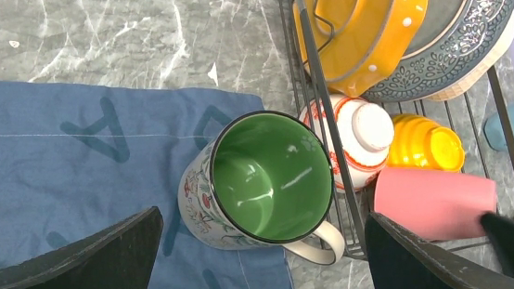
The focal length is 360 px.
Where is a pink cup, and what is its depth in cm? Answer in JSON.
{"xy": [439, 204], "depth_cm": 34.8}
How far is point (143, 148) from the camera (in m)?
0.33
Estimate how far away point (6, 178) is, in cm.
27.9
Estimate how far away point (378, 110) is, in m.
0.37
